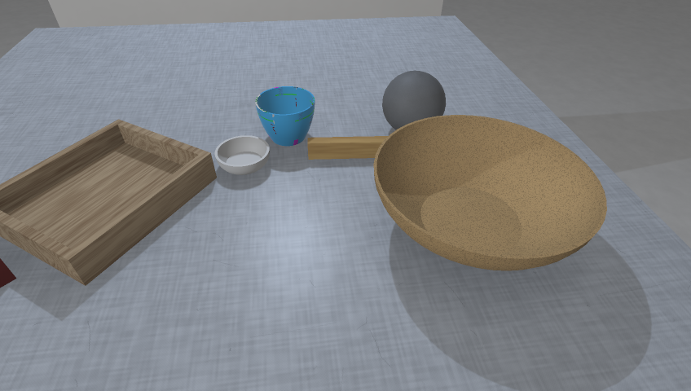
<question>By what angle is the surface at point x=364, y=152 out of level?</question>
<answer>90 deg</answer>
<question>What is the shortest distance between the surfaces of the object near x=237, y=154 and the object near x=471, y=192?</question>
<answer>11.4 centimeters</answer>
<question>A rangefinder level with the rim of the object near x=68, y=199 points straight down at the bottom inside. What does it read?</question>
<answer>2.2 centimeters</answer>
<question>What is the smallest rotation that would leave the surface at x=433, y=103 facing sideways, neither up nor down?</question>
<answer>25 deg</answer>
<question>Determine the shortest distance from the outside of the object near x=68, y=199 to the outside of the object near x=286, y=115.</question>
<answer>6.5 centimeters</answer>
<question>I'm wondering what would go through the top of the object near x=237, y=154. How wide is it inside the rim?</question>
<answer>4.7 centimeters</answer>
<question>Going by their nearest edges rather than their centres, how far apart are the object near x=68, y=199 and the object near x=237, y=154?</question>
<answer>0.5 centimeters</answer>
